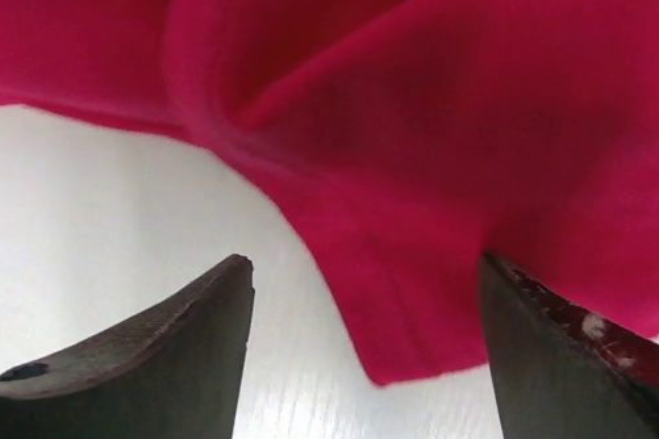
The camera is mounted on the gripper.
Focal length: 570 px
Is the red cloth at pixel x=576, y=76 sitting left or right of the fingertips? right
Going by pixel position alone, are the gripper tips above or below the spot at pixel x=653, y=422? above
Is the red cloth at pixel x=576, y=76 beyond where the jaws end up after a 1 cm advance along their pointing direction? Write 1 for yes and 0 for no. 1
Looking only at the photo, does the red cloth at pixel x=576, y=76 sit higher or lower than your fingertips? higher
